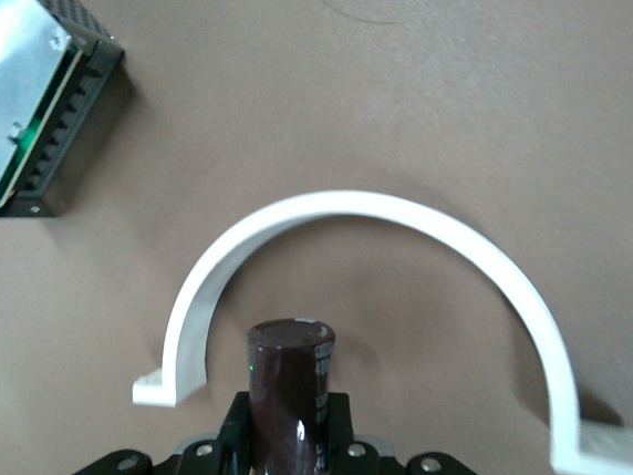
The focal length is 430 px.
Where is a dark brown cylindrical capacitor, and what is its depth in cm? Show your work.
Pixel: (289, 411)
Edge pixels: (252, 419), (325, 419)
Size in pixels = 325 - 252 = 73 px
Real size ≈ 2.4 cm
Depth = focal length · real size / size in pixels = 430 · 2.4 / 73 = 14.1 cm
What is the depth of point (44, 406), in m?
0.255
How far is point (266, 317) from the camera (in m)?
0.193
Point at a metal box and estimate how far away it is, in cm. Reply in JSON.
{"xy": [16, 100], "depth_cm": 17.8}
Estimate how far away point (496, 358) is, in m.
0.160
